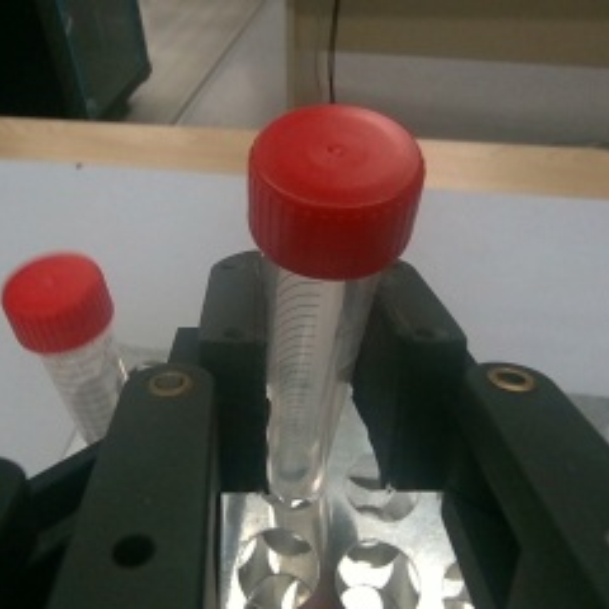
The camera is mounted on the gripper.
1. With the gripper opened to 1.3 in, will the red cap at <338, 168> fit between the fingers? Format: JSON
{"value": true}
